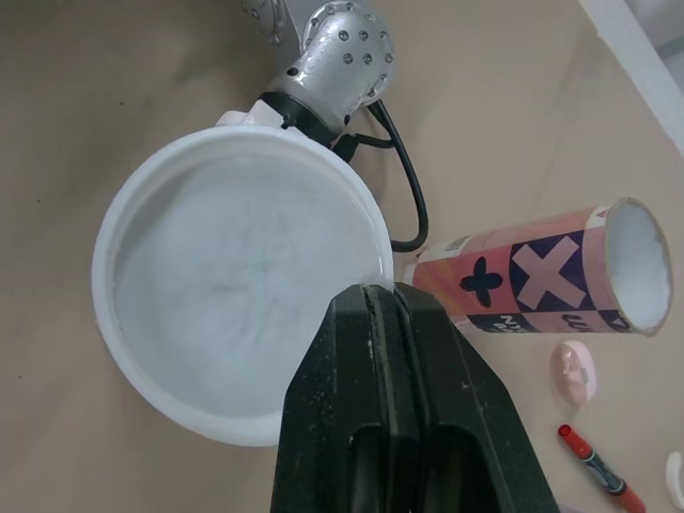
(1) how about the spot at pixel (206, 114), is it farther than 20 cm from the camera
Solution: yes
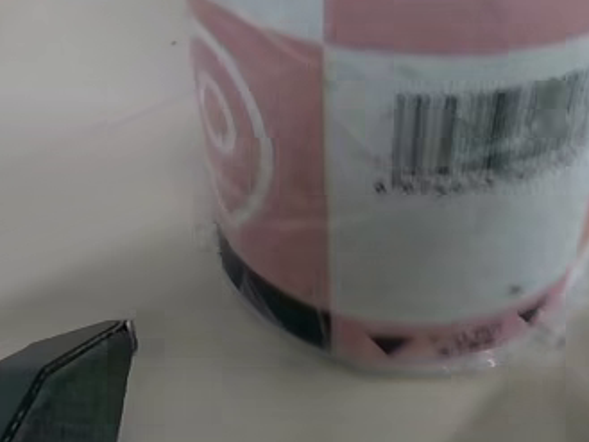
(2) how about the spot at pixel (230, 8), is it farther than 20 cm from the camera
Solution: no
